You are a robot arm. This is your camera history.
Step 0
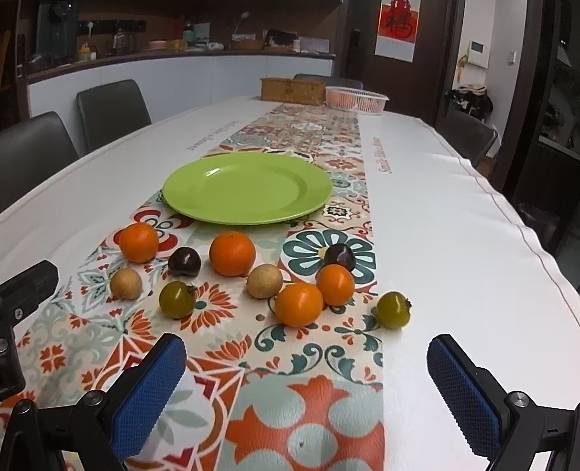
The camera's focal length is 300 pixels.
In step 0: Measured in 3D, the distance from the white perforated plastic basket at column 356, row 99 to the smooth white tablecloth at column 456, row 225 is 33.8 inches.
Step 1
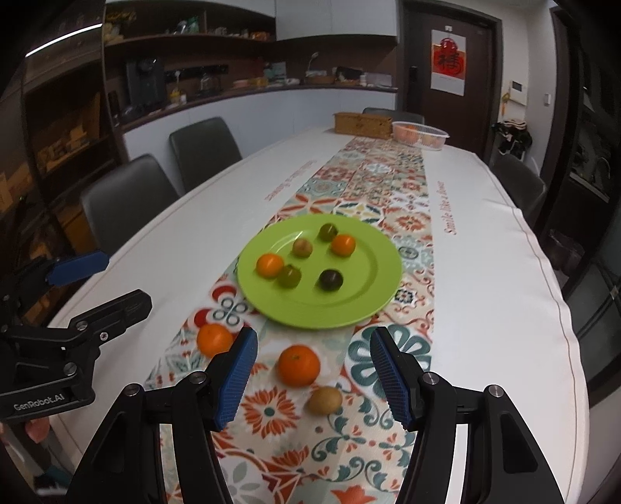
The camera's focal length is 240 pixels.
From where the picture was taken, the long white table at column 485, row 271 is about 12.4 inches away.
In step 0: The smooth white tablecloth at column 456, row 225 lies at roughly 14.2 inches from the camera.
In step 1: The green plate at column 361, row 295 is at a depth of 11.0 inches.
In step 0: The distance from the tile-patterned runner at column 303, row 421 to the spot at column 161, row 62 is 68.8 inches.
